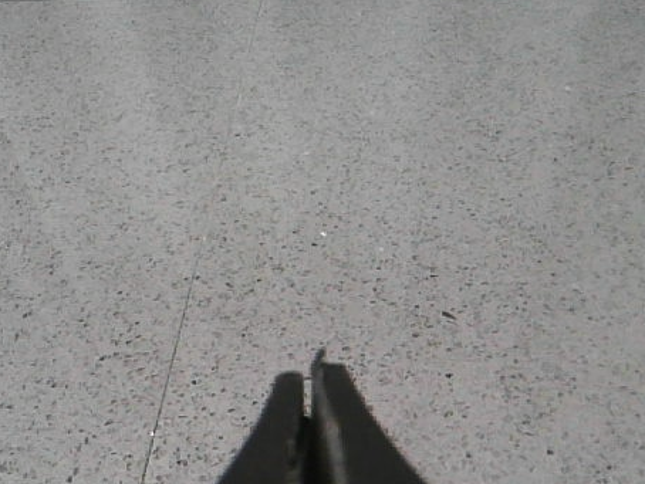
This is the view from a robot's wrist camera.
Operator: Going by depth from the camera, is the spot at (588, 290) the nearer one relative to the spot at (438, 4)? (yes/no)
Robot: Yes.
Operator: Is the spot at (29, 398) set back farther from the camera than the spot at (603, 119)? (yes/no)
Robot: No.
Operator: Need depth of the spot at (465, 195) from the camera.
Robot: Depth: 38.3 cm.
Operator: Measure the straight-line distance from the spot at (364, 308) to the spot at (438, 4).
Robot: It comes to 32.7 cm.
Operator: Estimate the distance between the camera and the spot at (364, 308).
Robot: It's roughly 32.6 cm from the lens.
Operator: Give the depth of the spot at (114, 91) relative to the camera.
Robot: About 48.1 cm.
Operator: So how far is the spot at (603, 119) from the spot at (114, 91)?
Robot: The distance is about 31.9 cm.
